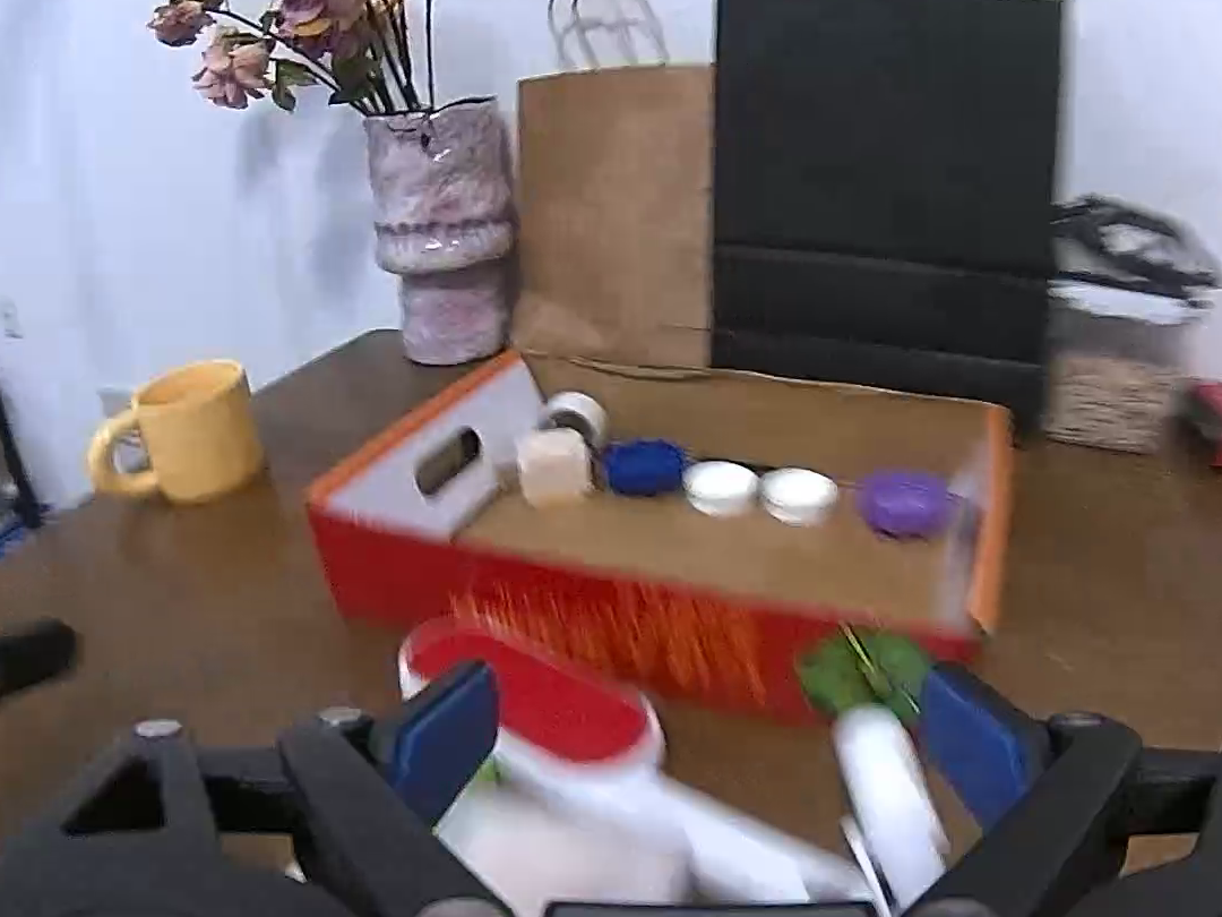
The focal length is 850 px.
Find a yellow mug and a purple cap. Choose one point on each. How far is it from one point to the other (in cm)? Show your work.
Yellow mug: pixel (191, 417), depth ≈ 51.9 cm
Purple cap: pixel (902, 504), depth ≈ 48.8 cm
Offset in the image plane ≈ 48.7 cm
Depth offset = 51.9 − 48.8 = 3.1 cm
Distance = √(offset in the image plane² + depth offset²) = √(48.7² + 3.1²) = 48.8 cm
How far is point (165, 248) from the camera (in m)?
1.010
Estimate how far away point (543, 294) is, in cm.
75.6
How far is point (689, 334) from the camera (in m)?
0.685
